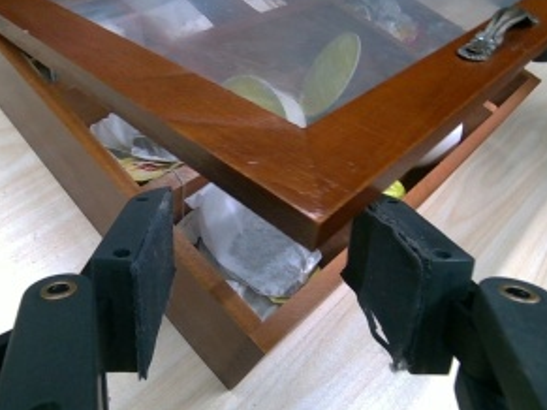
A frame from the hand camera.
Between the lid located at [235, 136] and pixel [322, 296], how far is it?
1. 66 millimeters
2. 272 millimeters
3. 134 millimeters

1

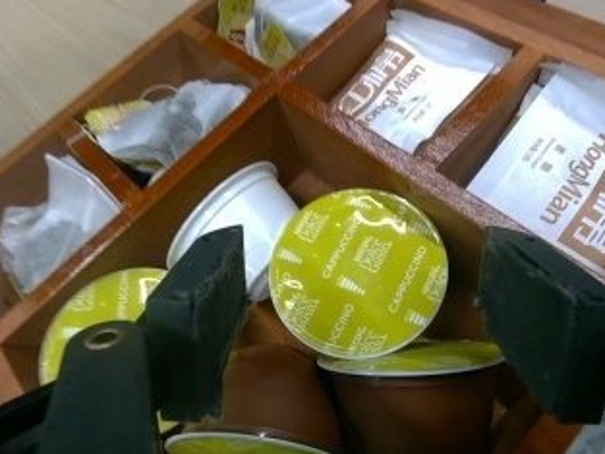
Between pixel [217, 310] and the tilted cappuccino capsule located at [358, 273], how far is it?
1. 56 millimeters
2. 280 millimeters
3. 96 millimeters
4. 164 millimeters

1

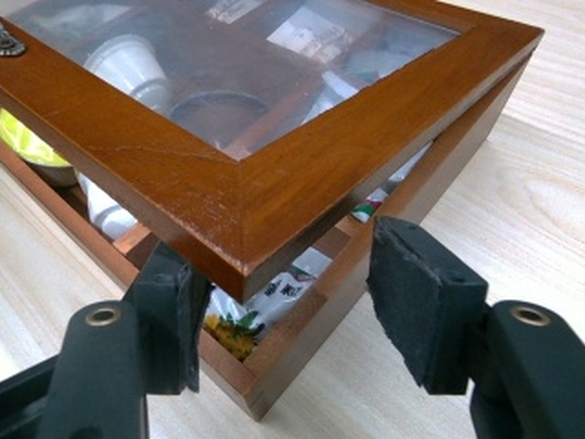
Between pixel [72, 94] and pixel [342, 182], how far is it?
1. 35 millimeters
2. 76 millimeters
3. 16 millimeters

2

